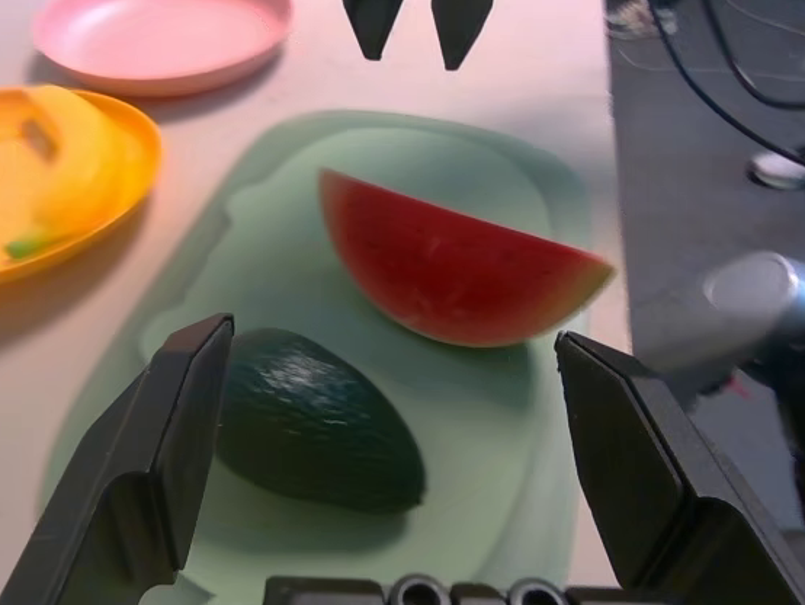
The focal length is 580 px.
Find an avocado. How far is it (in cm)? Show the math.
Pixel: (318, 422)
Endpoints: (311, 502), (339, 360)
Apparent size = sqrt((339 - 311)^2 + (502 - 360)^2) = 145 px
Real size: about 4.8 cm
Depth = focal length * real size / apparent size = 580 * 4.8 / 145 = 19.2 cm
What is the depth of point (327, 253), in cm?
30.6
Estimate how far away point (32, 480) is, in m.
0.23
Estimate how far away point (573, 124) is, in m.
0.38
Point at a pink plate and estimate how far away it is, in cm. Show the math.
Pixel: (166, 22)
Endpoints: (34, 29), (288, 29)
Apparent size = 288 - 34 = 254 px
Real size: about 19.1 cm
Depth = focal length * real size / apparent size = 580 * 19.1 / 254 = 43.6 cm
